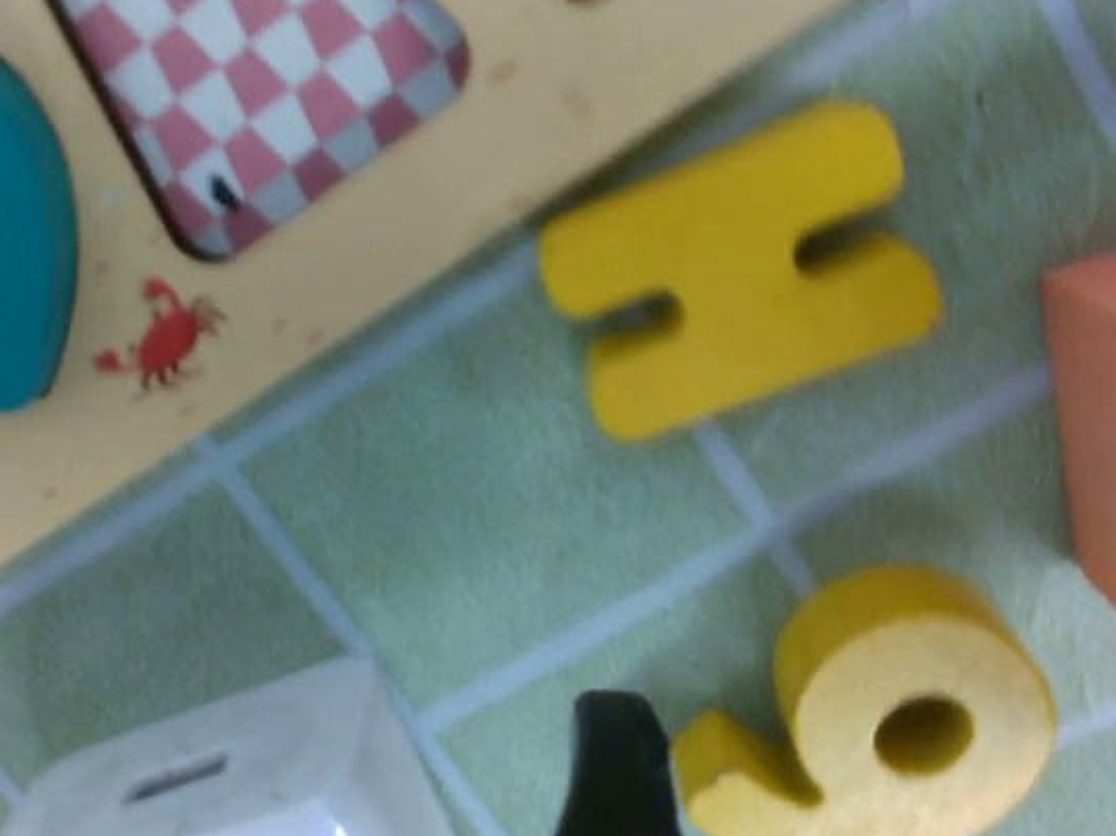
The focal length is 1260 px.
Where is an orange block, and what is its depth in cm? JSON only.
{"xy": [1077, 291], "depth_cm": 11.9}
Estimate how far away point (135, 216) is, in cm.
12.5
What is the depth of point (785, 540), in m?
0.139
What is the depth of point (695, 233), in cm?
11.7
